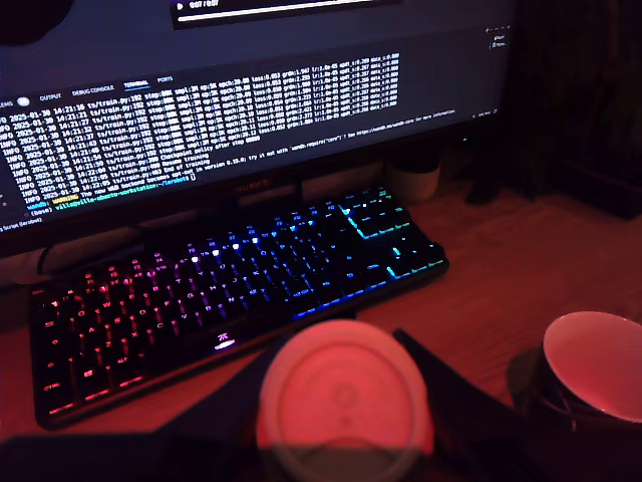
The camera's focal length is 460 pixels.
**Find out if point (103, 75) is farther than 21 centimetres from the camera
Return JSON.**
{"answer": true}

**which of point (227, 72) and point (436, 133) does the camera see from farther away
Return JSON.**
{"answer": "point (436, 133)"}

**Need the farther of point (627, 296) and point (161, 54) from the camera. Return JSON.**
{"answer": "point (627, 296)"}

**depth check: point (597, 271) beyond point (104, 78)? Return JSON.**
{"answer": true}

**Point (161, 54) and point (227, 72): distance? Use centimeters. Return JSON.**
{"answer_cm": 4.8}

